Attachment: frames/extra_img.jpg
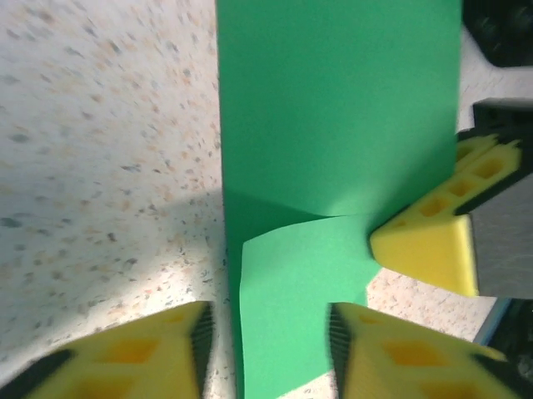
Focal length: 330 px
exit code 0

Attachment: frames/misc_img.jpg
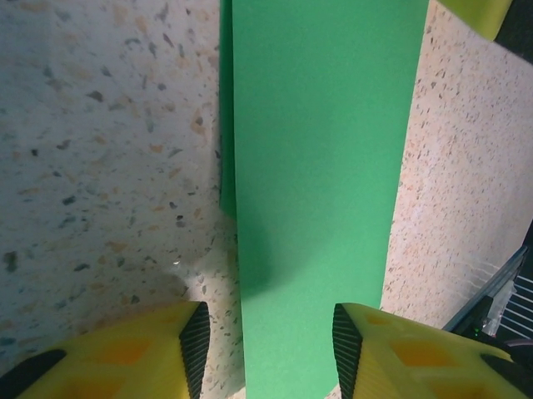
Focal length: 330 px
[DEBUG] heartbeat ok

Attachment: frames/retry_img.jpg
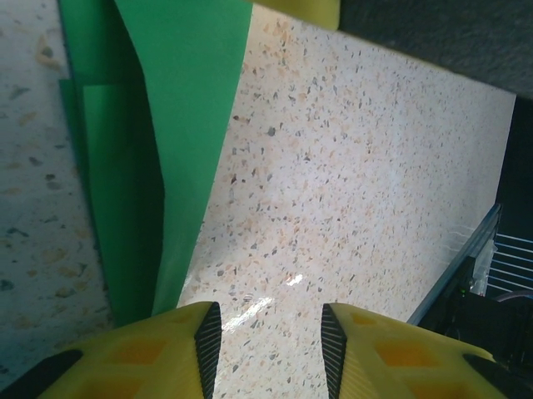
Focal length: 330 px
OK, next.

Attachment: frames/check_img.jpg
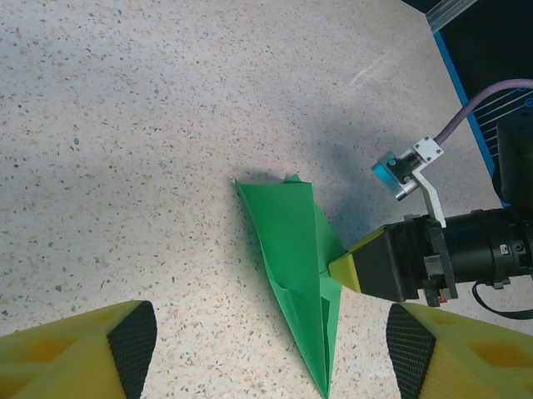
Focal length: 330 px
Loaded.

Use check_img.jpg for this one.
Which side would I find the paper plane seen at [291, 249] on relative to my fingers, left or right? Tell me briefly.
Hmm, right.
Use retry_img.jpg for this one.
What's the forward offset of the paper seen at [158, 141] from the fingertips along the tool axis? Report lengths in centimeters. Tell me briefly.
1.0 cm.
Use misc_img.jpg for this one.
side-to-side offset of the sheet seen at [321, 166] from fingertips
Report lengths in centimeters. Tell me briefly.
Roughly 1.7 cm right.
